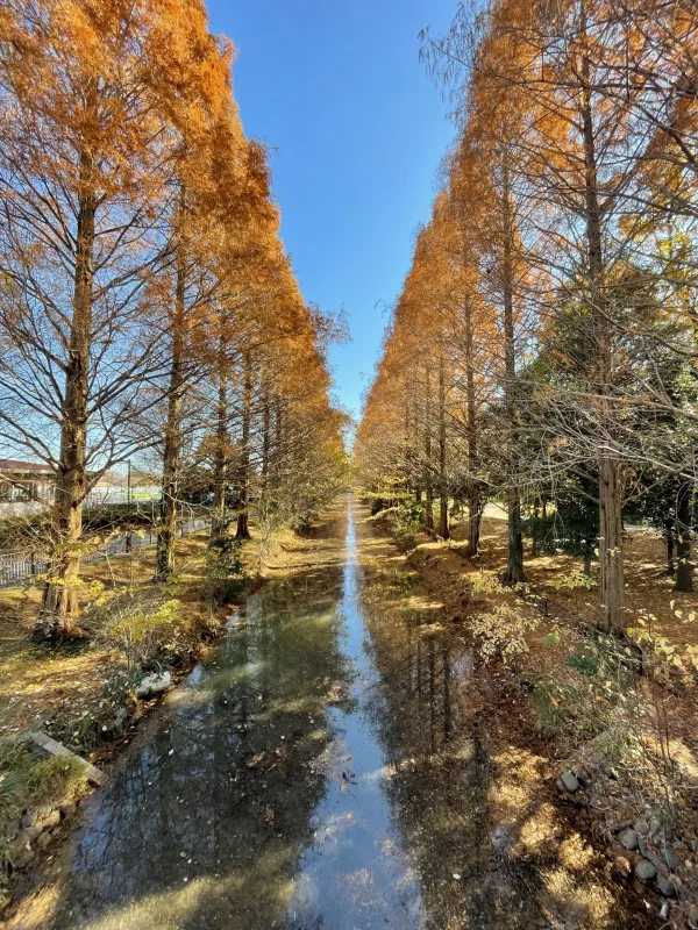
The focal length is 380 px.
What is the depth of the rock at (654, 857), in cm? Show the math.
Edges: (638, 840), (666, 871)
Physical size ≈ 30.2 cm
Apparent size = √((666 - 638)² + (871 - 840)²) = 42 px
Depth = focal length × physical size / apparent size = 380 × 30.2 / 42 = 273.2 cm
